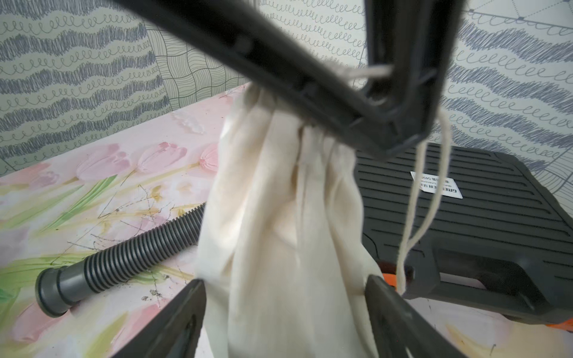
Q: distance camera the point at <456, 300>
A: 0.243 meters
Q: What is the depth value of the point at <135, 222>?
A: 0.338 meters
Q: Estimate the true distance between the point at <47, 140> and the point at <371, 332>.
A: 0.696 meters
